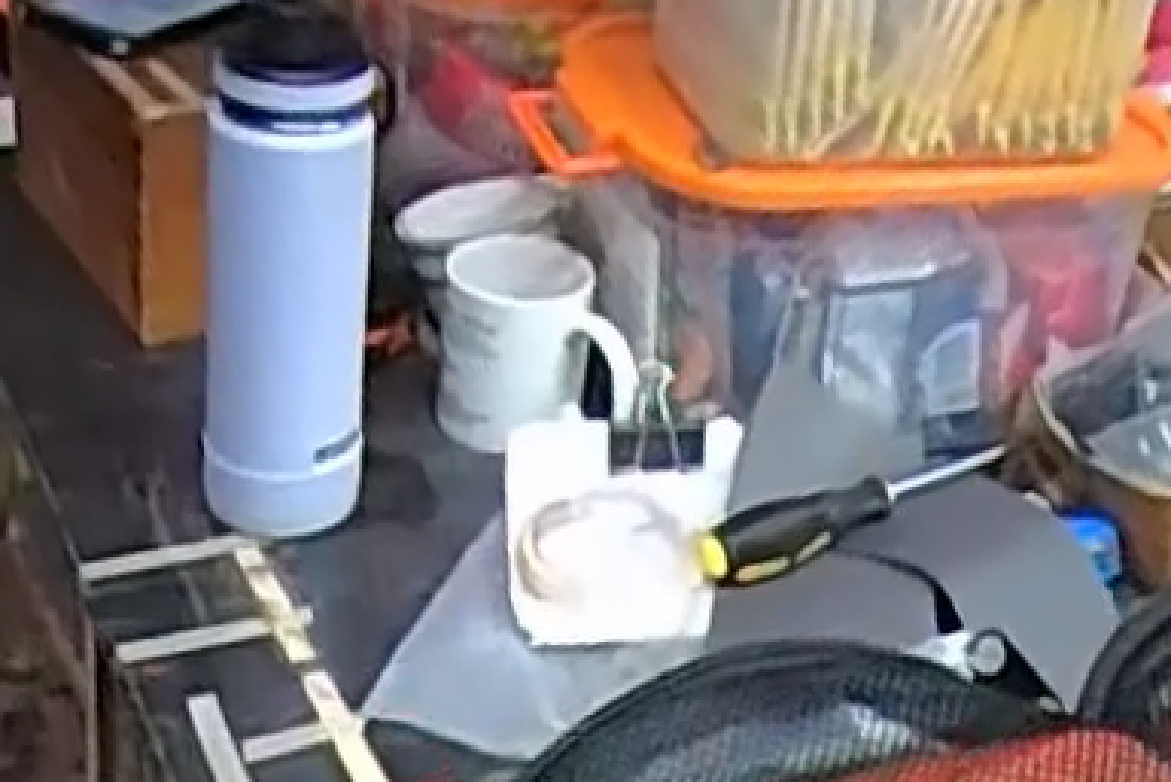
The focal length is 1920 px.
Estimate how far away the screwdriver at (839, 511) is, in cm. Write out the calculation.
Edge pixels: (702, 576), (1003, 445)
Physical size parallel to the image plane ≈ 17.1 cm
Apparent size = √((1003 − 702)² + (576 − 445)²) = 328 px
Depth = focal length × physical size / apparent size = 1920 × 17.1 / 328 = 100.1 cm
